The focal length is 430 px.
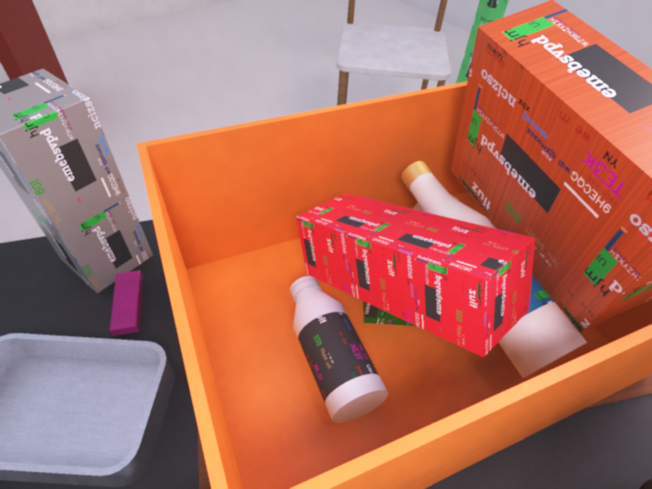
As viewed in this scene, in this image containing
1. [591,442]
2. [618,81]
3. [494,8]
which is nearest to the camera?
[618,81]

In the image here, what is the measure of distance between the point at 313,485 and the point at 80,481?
242 millimetres

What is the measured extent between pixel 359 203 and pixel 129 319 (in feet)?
0.849

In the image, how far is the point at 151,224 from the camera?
1.755 ft

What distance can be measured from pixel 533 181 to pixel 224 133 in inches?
10.34

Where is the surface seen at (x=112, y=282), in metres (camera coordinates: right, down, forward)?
(-0.236, 0.042, 0.472)

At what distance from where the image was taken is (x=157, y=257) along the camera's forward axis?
500 mm

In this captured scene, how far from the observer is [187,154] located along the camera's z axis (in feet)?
1.244

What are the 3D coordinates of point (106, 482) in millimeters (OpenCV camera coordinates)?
(-170, 184, 330)

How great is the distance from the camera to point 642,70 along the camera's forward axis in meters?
0.284

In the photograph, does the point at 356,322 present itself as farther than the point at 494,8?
No

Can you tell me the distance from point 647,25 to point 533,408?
2.768 meters

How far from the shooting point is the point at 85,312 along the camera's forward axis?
0.447m

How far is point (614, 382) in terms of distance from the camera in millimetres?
347

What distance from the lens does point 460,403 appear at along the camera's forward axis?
0.394 m

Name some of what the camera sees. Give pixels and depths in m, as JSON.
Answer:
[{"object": "bottle", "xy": [335, 354], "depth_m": 0.365}, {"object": "block", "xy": [126, 303], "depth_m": 0.441}, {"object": "box", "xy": [422, 267], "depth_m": 0.309}]

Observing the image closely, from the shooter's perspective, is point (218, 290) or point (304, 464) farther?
point (218, 290)

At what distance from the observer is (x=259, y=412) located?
380 mm
